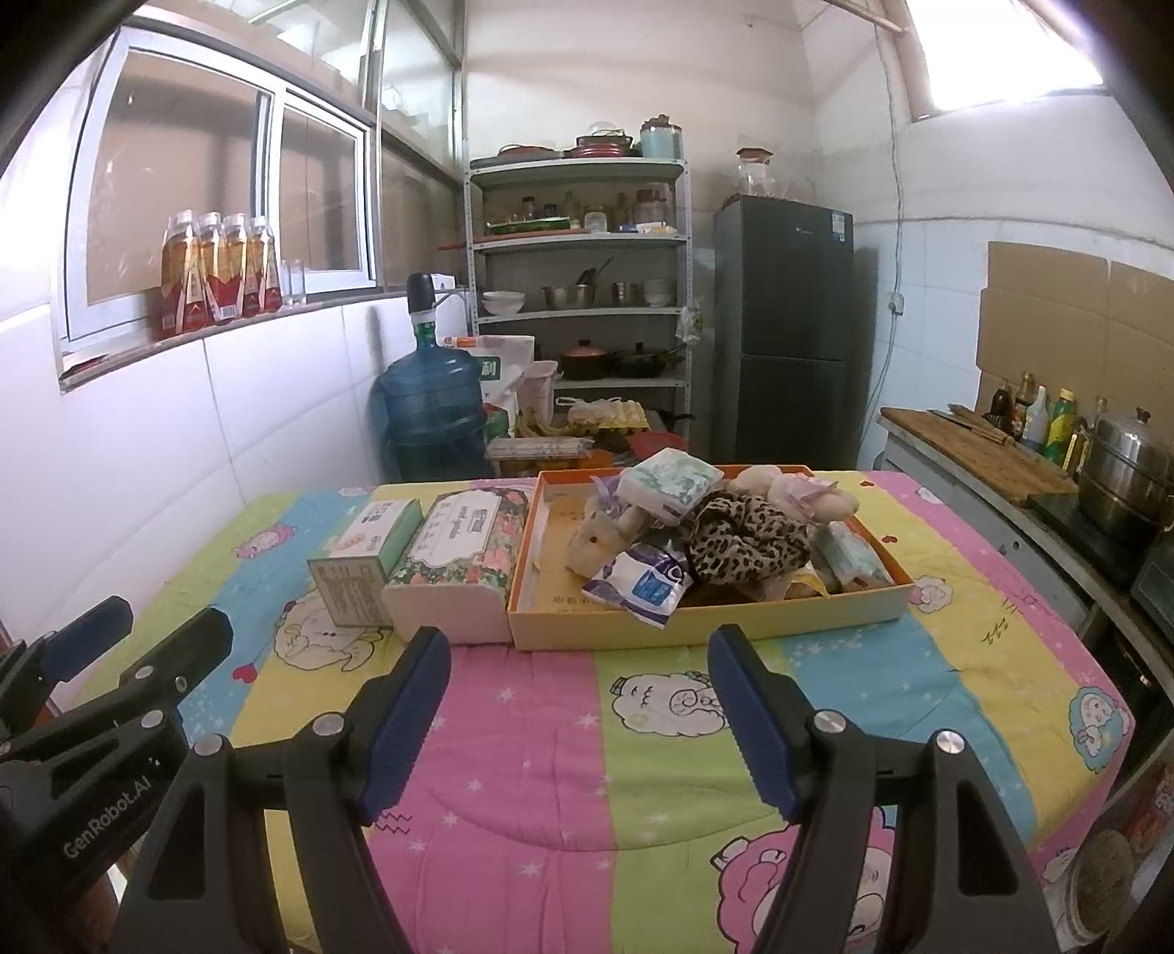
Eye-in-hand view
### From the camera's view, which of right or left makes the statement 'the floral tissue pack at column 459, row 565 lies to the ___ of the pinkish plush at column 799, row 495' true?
Left.

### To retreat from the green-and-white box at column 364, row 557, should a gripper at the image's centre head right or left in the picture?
Right.

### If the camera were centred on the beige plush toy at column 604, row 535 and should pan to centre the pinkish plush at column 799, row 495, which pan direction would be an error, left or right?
Left.

